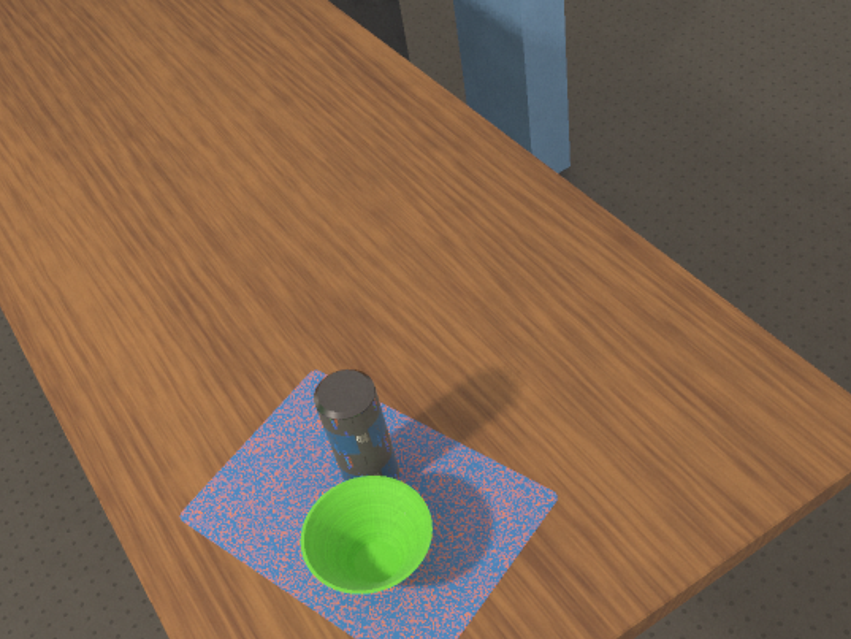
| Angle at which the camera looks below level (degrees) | 47 |
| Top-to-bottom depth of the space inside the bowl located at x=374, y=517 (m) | 0.052 |
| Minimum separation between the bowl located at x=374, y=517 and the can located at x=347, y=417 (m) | 0.008 |
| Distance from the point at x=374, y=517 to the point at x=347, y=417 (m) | 0.113 |
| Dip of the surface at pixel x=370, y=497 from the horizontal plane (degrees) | 58 |
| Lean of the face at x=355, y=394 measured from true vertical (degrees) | 90 |
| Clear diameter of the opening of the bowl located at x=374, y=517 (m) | 0.107 |
